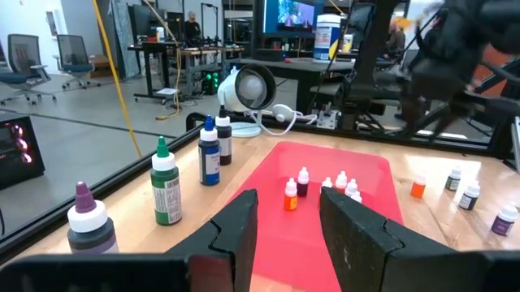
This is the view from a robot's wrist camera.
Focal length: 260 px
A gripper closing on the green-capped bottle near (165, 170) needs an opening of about 3 cm.
